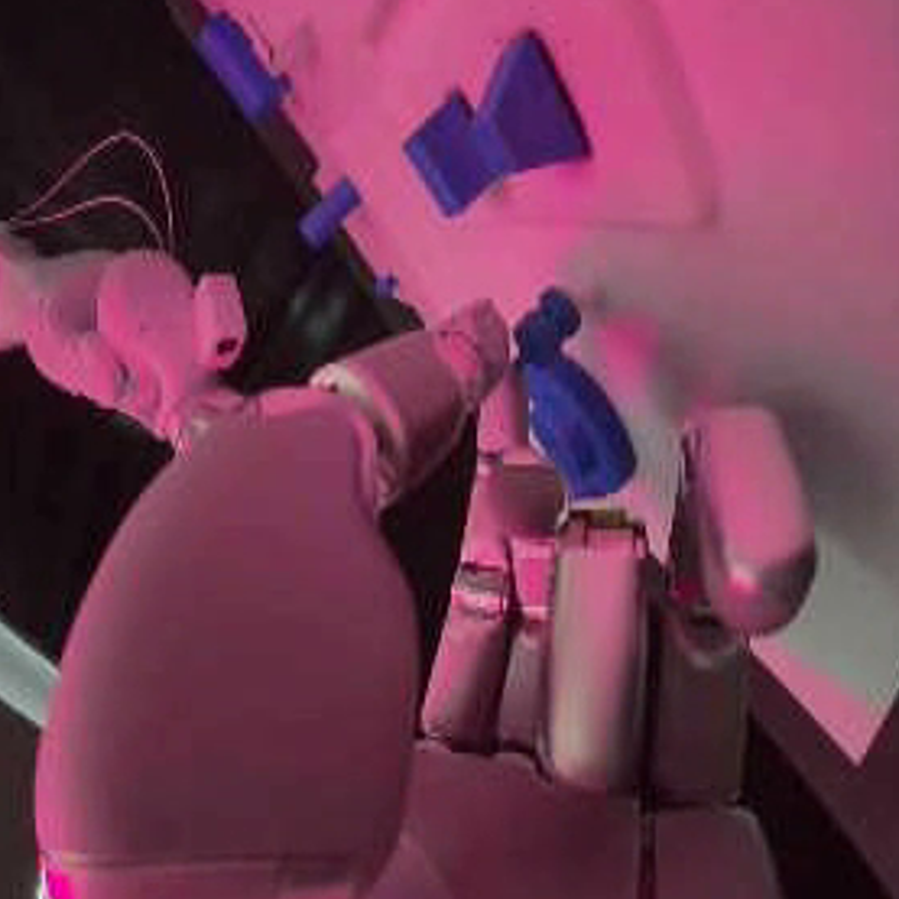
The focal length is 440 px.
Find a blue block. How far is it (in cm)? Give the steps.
Pixel: (527, 118)
Edges: (497, 63), (540, 164)
Size in the image = sqrt((540 - 497)^2 + (164 - 63)^2) = 110 px
True size: about 1.7 cm
Depth = focal length * true size / size in the image = 440 * 1.7 / 110 = 6.8 cm
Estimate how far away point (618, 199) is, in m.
0.072
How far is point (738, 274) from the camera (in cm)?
6.4
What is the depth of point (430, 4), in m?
0.078
